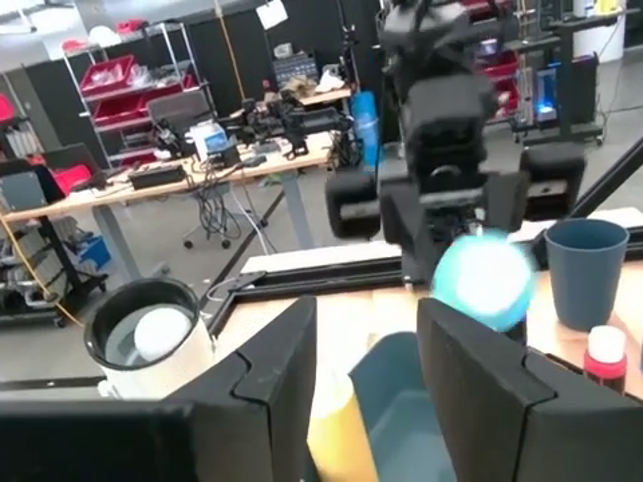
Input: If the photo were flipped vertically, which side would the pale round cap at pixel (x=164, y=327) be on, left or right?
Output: left
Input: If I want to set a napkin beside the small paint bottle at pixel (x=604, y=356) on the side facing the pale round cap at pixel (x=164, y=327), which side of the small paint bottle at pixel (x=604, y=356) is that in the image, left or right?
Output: left
